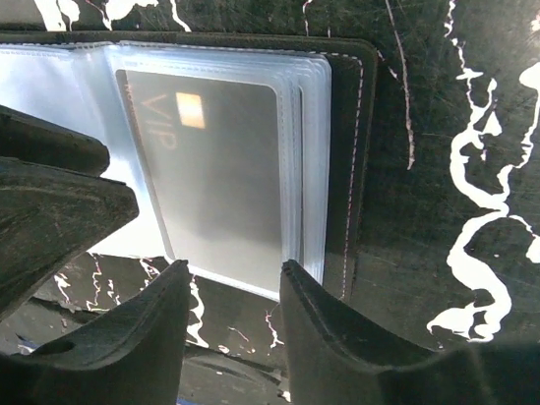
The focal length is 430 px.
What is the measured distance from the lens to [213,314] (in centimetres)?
22.0

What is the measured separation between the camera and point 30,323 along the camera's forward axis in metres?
0.324

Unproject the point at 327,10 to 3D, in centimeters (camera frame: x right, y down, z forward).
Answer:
(1.4, -4.9, 11.1)

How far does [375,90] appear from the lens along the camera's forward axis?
0.392 feet

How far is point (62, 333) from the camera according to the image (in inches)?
12.28

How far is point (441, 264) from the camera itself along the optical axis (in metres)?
0.153

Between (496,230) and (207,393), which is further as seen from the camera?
(207,393)

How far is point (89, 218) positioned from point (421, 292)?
0.122 m

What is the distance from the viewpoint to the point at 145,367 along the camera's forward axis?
7.6 cm

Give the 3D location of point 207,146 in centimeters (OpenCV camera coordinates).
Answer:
(-2.0, -1.8, 13.4)

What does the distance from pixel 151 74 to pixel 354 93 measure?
0.059m

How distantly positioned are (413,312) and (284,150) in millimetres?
91

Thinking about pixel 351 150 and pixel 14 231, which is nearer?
pixel 14 231

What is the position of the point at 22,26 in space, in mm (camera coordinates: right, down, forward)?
(-86, -62, 143)

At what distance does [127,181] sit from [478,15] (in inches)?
4.82

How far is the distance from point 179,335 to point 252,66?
0.252 feet

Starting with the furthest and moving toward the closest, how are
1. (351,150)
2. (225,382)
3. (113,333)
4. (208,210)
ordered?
(225,382) → (208,210) → (351,150) → (113,333)

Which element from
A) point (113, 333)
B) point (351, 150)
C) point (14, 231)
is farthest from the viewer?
point (351, 150)

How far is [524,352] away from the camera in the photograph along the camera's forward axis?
34 mm

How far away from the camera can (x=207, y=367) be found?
27.0 centimetres

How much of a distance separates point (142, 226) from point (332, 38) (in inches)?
4.18

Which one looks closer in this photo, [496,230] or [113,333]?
[113,333]

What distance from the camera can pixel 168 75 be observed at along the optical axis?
0.123 metres
